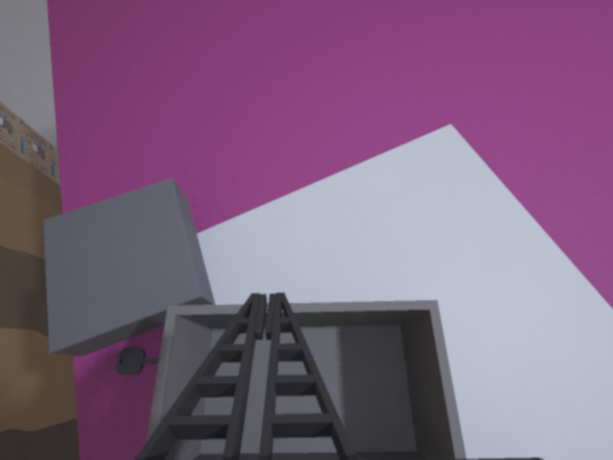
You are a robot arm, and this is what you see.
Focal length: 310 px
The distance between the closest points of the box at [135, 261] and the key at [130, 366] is 0.007 m.
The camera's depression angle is 66°.
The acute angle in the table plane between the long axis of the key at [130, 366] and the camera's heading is 85°.
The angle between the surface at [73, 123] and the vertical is 90°.
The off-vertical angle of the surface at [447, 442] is 0°.
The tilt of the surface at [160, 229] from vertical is 90°.
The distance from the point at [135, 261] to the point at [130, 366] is 0.091 m.
